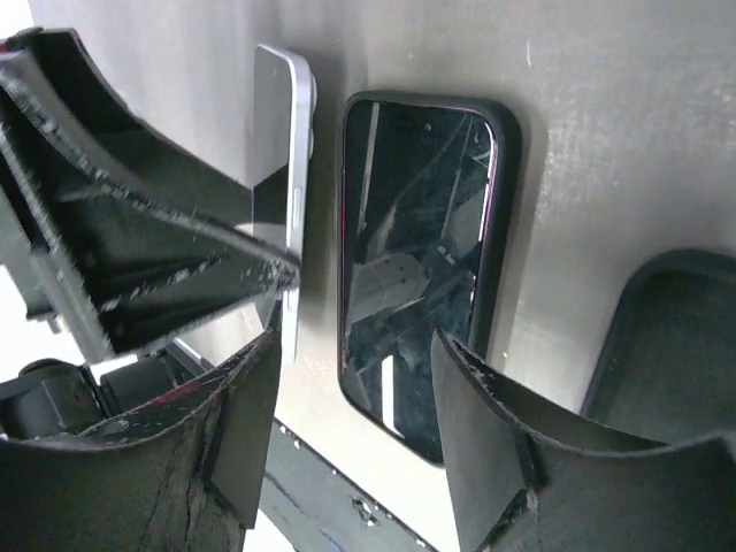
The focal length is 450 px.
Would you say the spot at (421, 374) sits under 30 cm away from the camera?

yes

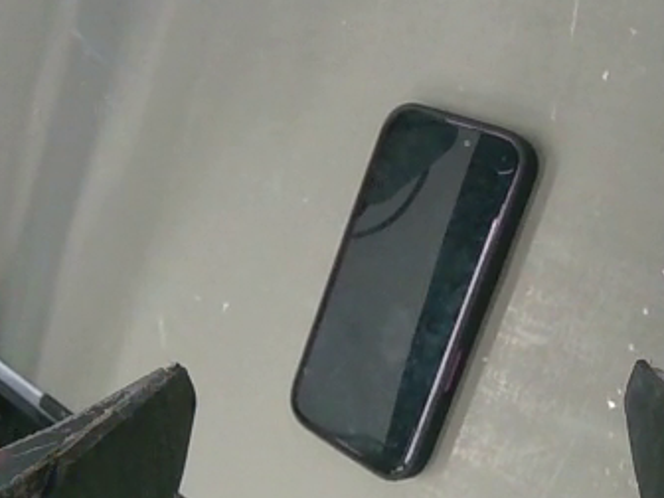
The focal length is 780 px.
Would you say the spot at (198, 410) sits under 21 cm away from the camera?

no

